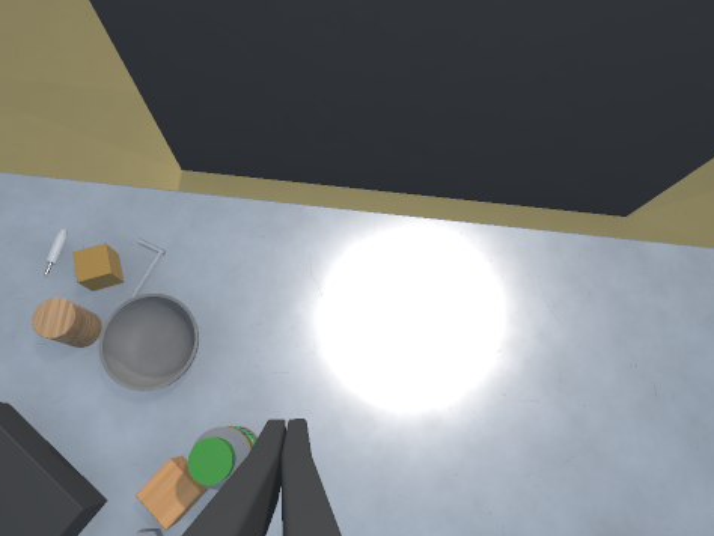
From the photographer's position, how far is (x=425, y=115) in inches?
34.85

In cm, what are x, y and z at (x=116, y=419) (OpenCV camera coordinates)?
(-21.8, 13.7, 40.3)

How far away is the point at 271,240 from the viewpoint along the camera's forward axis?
47.0 cm

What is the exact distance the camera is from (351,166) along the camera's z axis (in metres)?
1.074

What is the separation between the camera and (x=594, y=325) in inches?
18.40

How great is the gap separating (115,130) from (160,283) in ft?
3.047

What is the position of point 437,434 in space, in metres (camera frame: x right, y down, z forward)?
(0.072, 0.151, 0.422)

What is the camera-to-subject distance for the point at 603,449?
43.0 cm

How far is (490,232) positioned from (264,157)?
71.0cm

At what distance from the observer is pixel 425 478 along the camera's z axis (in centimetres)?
41.0

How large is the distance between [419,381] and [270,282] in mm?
172

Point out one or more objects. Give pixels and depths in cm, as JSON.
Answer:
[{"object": "bottle", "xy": [219, 453], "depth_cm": 30.6}, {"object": "hex key", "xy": [152, 265], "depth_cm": 44.6}, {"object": "bowl", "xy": [148, 342], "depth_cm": 42.3}, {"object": "block", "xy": [170, 493], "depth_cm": 35.5}, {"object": "cylinder", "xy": [67, 322], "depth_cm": 37.6}]

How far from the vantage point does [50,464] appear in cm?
36.0

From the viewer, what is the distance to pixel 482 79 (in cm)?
78.9
